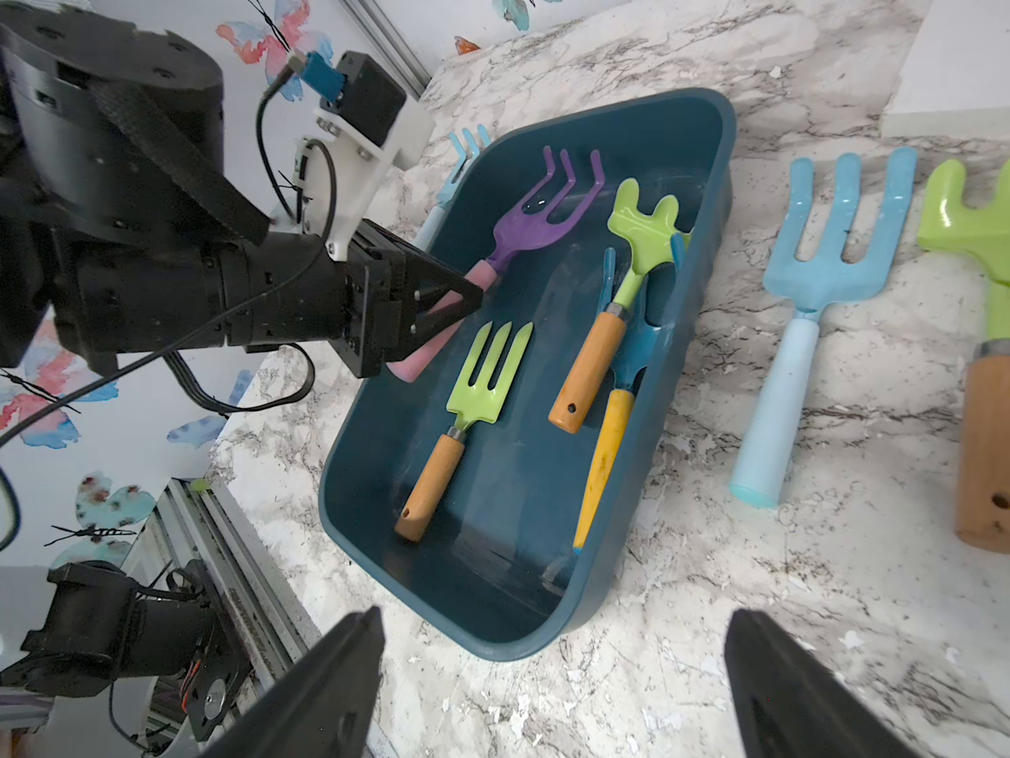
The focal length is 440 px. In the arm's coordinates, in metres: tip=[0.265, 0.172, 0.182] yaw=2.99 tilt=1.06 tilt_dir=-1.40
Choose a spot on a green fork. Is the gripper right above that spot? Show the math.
Green fork: pixel (475, 402)
Going straight down, the gripper lands at: (713, 652)
Offset right in the picture ≈ -0.161 m
Offset up in the picture ≈ 0.172 m
Picture right, in the arm's axes = (cos(yaw), sin(yaw)) = (cos(2.99), sin(2.99)) = (-0.989, 0.151)
Picture up, in the arm's axes = (-sin(yaw), cos(yaw)) = (-0.151, -0.989)
Move = offset right × picture right + offset up × picture up = -0.161 × (-0.989, 0.151) + 0.172 × (-0.151, -0.989) = (0.133, -0.194) m
Goal = tip + move = (0.265, 0.172) + (0.133, -0.194) = (0.398, -0.022) m
Length of the move = √(0.133² + (-0.194)²) = 0.235 m
Lined up (within 0.02 m)? 0.235 ≥ 0.02, so no
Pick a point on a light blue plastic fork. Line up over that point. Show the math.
Light blue plastic fork: pixel (820, 282)
Going straight down, the gripper lands at: (713, 652)
Offset right in the picture ≈ 0.097 m
Offset up in the picture ≈ 0.181 m
Picture right, in the arm's axes = (cos(yaw), sin(yaw)) = (cos(2.99), sin(2.99)) = (-0.989, 0.151)
Picture up, in the arm's axes = (-sin(yaw), cos(yaw)) = (-0.151, -0.989)
Move = offset right × picture right + offset up × picture up = 0.097 × (-0.989, 0.151) + 0.181 × (-0.151, -0.989) = (-0.123, -0.164) m
Goal = tip + move = (0.265, 0.172) + (-0.123, -0.164) = (0.142, 0.008) m
Length of the move = √((-0.123)² + (-0.164)²) = 0.205 m
Lined up before moving (within 0.02 m)? 0.205 ≥ 0.02, so no
